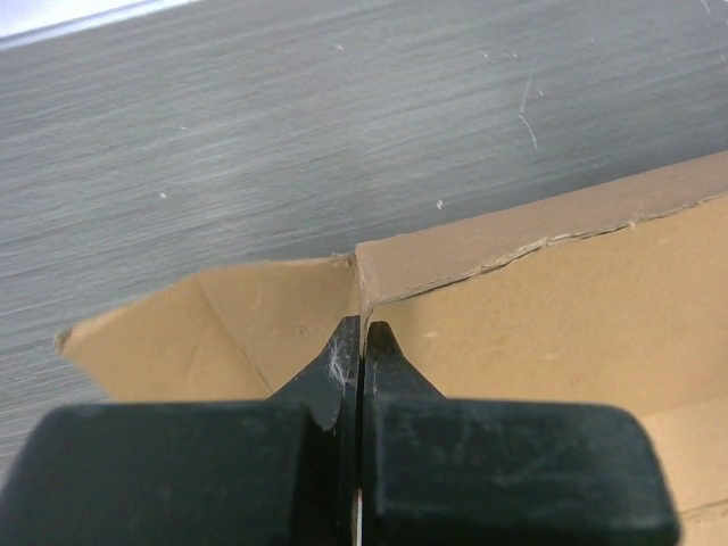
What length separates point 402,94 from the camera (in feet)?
1.072

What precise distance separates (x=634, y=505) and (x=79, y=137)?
0.410m

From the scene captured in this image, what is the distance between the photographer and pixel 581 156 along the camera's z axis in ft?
1.015

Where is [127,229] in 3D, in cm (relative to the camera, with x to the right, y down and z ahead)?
(-17.3, -3.3, 32.4)

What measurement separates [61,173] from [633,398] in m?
0.423

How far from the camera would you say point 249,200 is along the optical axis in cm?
32.1

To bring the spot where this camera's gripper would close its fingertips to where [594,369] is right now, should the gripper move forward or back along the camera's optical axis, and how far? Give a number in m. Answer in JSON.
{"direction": "forward", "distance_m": 0.094}

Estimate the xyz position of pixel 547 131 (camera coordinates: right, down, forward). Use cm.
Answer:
(13.0, -10.2, 31.4)

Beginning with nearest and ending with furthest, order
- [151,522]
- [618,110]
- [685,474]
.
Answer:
1. [151,522]
2. [685,474]
3. [618,110]

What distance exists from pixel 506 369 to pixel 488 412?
0.698ft

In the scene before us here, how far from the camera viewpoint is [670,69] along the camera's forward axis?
31.6 centimetres

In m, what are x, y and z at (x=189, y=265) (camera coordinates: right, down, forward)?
(-0.125, -0.007, 0.317)

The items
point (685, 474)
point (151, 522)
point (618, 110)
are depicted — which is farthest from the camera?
point (618, 110)

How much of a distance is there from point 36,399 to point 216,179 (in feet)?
0.655

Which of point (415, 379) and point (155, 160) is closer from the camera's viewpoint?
point (415, 379)

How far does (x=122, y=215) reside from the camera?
327 millimetres

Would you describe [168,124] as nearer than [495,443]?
No

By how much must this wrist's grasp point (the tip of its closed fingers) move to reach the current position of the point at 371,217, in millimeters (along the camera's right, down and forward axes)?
(7, -57, 163)

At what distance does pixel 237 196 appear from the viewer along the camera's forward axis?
0.322 meters

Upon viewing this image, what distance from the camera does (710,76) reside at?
12.32 inches

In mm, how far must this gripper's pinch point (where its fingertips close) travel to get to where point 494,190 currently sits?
200

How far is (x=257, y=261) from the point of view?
313 millimetres

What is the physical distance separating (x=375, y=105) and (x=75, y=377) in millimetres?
289

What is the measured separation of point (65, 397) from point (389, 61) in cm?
33.5

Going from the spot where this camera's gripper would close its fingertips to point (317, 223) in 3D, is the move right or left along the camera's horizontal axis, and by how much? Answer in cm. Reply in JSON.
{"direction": "left", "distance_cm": 3.1}

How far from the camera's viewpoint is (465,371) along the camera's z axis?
0.752 feet
